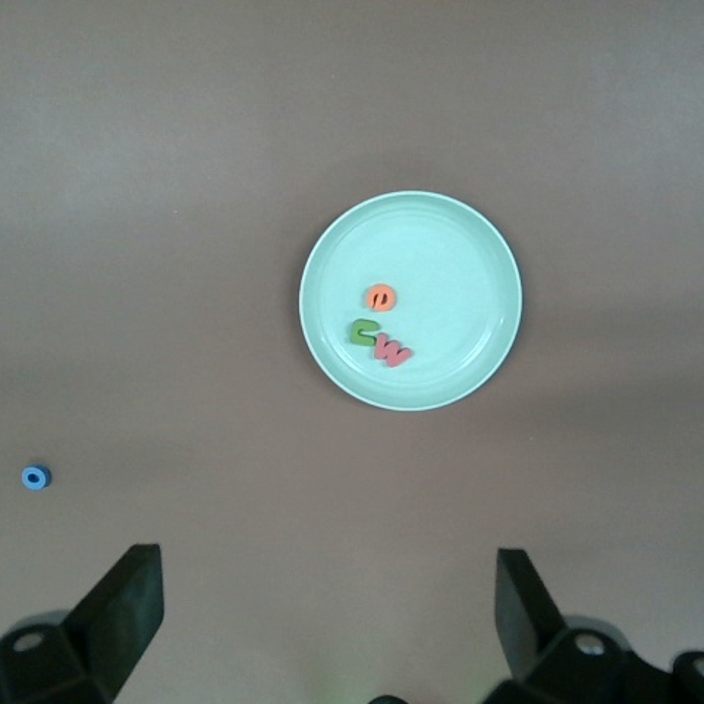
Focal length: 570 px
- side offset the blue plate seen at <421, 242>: Right 5.9 centimeters.
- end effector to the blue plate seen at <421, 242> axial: 36.6 centimeters.
